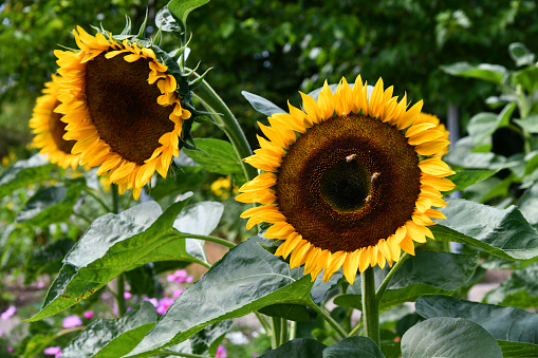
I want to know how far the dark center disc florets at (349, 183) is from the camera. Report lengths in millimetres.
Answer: Its depth is about 819 mm.
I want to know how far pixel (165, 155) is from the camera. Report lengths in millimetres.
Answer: Its depth is about 830 mm.
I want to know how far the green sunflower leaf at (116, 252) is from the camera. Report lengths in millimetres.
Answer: Its depth is about 836 mm.
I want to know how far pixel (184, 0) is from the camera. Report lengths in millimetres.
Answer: Its depth is about 833 mm.
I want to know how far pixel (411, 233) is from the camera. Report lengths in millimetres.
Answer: Its depth is about 765 mm.
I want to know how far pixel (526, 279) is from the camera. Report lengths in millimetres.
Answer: Its depth is about 1174 mm.
